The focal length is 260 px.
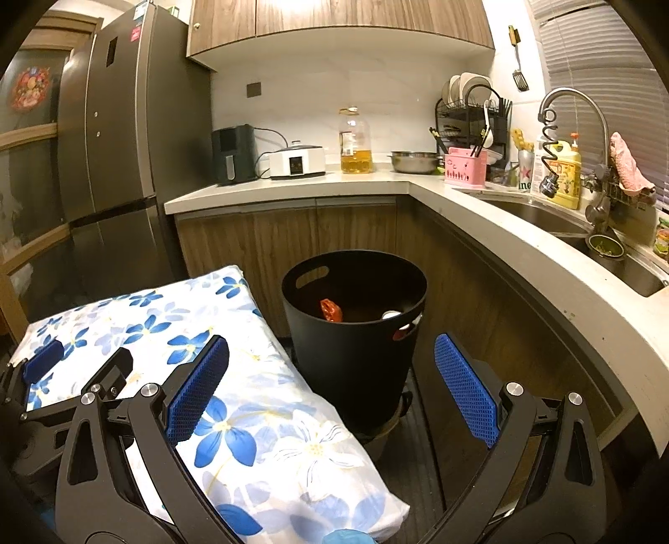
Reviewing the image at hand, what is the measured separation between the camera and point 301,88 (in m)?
1.166

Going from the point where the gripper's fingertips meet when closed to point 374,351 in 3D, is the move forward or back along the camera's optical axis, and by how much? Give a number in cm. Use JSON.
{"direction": "forward", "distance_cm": 18.0}

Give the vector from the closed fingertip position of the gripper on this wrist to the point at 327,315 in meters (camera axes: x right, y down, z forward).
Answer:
(-0.008, 0.043, 0.275)

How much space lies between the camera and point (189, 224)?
3.058ft

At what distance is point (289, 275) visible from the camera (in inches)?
16.61

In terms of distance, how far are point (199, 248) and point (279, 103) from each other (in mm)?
906

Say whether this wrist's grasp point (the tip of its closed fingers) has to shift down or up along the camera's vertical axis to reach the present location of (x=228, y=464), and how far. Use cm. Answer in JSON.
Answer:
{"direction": "down", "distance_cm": 16.7}

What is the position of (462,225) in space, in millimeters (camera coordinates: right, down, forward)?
(262, -81, 457)

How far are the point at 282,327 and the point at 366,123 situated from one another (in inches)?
41.45

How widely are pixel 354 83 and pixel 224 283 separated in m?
1.274

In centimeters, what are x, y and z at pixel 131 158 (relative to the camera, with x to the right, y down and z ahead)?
(-75.9, -40.8, 67.5)

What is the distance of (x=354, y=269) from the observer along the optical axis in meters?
0.494

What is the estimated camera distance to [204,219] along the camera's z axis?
3.034 ft

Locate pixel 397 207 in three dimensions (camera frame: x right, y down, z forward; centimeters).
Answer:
(24.3, -21.7, 90.4)

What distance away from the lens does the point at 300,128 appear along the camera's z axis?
1.263 metres

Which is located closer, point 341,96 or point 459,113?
point 459,113

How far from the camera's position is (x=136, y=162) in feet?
2.248

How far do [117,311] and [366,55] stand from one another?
1606 millimetres

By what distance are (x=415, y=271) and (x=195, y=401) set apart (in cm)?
38.5

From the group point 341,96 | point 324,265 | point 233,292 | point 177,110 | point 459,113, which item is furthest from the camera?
point 341,96

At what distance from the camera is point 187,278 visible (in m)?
1.050

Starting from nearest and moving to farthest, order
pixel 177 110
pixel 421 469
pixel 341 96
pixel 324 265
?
pixel 324 265 < pixel 421 469 < pixel 177 110 < pixel 341 96

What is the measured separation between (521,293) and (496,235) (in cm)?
9.9

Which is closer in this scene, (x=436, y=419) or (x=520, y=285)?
(x=520, y=285)

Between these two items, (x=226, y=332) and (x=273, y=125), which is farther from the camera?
(x=273, y=125)

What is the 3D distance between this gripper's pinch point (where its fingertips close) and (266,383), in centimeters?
22.2

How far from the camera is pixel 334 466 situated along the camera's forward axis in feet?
0.644
